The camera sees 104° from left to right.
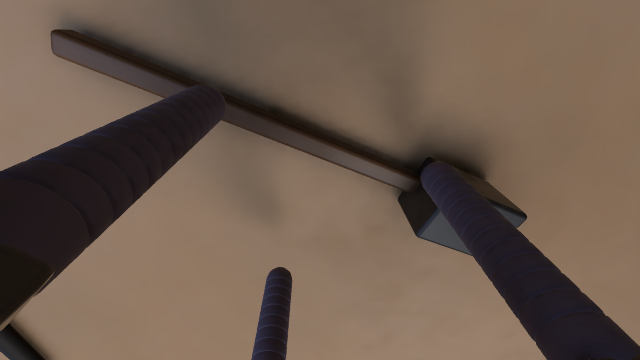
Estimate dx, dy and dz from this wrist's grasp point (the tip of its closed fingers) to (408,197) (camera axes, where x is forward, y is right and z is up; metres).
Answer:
(0.033, 0.066, -0.005)

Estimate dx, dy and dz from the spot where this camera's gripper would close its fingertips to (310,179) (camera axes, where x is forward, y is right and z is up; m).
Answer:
(0.038, -0.001, 0.007)

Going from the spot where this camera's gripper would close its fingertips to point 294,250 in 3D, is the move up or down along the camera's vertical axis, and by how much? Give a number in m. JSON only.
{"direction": "down", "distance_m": 0.053}

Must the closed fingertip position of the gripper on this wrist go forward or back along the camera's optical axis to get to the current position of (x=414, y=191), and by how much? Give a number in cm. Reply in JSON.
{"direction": "forward", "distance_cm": 2.8}

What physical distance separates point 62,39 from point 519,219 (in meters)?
0.257

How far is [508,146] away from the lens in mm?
170

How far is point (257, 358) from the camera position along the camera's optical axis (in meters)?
0.119

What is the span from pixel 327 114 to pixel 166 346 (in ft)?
1.022

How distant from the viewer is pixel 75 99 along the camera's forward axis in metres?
0.147

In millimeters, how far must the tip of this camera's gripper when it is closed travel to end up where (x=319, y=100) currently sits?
56

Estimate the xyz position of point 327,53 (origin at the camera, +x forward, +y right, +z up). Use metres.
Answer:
(0.139, 0.004, 0.070)

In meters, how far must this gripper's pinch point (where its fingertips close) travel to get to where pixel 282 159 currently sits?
0.041

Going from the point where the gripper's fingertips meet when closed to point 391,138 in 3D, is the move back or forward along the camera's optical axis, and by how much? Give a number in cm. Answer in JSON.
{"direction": "forward", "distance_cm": 2.4}

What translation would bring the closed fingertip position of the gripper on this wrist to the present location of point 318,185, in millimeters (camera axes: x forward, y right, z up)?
(40, 4, 3)

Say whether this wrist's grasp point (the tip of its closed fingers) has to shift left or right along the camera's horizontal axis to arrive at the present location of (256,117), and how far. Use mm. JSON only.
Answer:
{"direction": "left", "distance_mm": 30}

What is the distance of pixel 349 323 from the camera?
26.9 cm

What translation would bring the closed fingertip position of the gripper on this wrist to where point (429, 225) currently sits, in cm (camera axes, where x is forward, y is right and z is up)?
(0.7, 7.0, -2.0)

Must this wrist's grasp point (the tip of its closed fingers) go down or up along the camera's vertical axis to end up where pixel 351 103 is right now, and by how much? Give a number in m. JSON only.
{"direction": "up", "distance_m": 0.053}

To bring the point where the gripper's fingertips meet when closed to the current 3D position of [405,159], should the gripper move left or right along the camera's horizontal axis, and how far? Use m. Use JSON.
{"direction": "right", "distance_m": 0.064}
